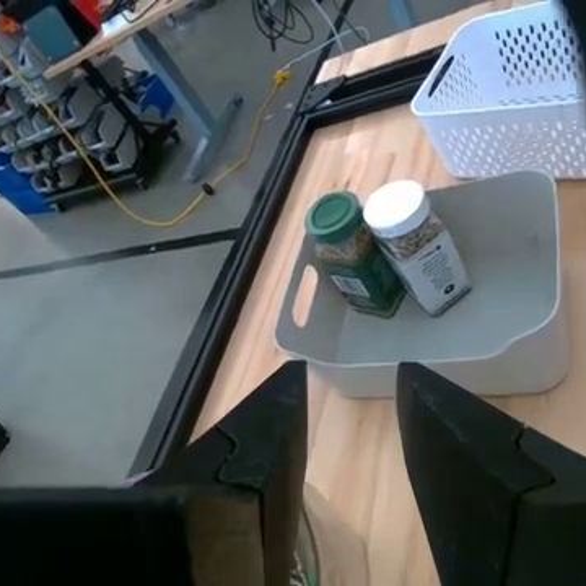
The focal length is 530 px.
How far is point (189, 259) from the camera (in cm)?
234.2
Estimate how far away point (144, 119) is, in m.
3.061
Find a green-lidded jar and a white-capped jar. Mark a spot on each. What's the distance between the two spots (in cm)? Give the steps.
Green-lidded jar: at (355, 262), depth ≈ 39.5 cm
White-capped jar: at (409, 230), depth ≈ 35.8 cm
Offset across the image ≈ 3.9 cm
Depth offset = 39.5 - 35.8 = 3.7 cm
Straight-line distance = √(offset across the image² + depth offset²) = √(3.9² + 3.7²) = 5.4 cm
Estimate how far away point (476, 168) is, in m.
0.485
